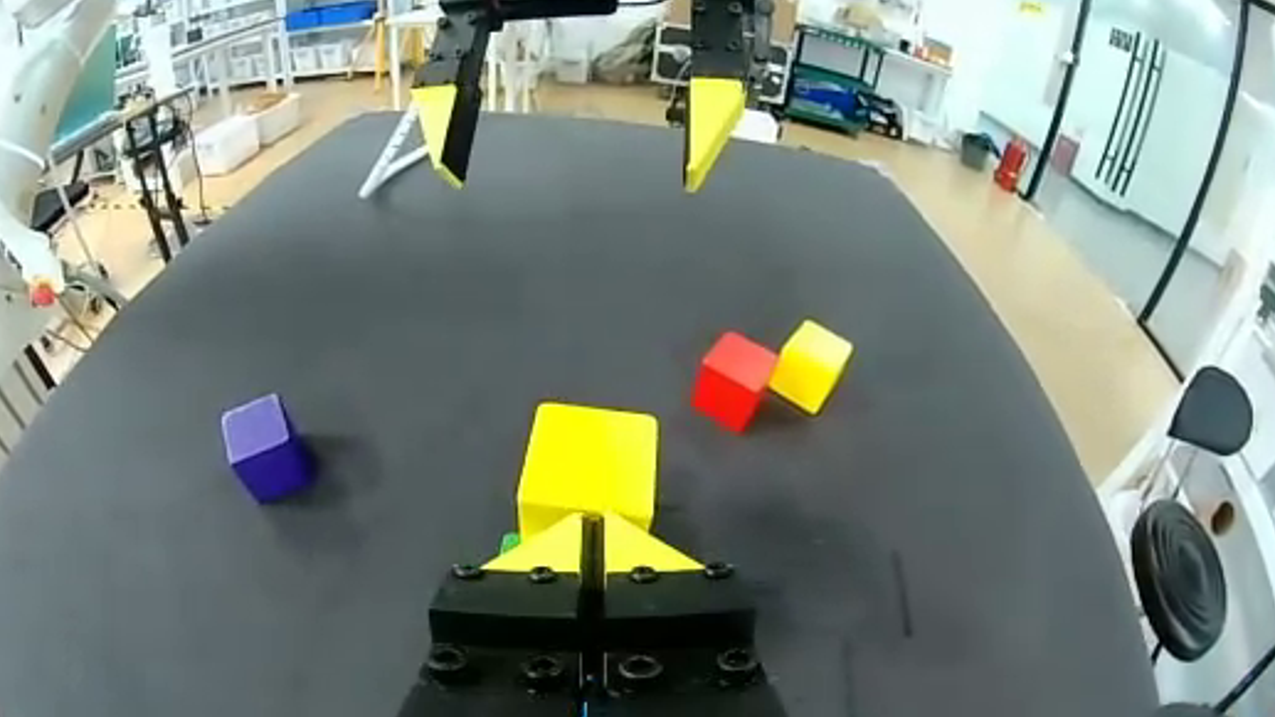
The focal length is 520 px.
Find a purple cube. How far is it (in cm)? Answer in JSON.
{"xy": [265, 447], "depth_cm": 17.0}
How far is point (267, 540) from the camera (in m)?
0.168
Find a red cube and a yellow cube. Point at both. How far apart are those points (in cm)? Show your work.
Red cube: pixel (736, 370), depth ~ 23.5 cm
Yellow cube: pixel (812, 358), depth ~ 24.6 cm
Offset in the image plane ~ 4.3 cm
Depth offset = 24.6 - 23.5 = 1.1 cm
Distance = sqrt(offset in the image plane**2 + depth offset**2) = sqrt(4.3**2 + 1.1**2) = 4.4 cm
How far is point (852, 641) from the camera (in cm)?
16.0
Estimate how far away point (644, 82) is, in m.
3.676
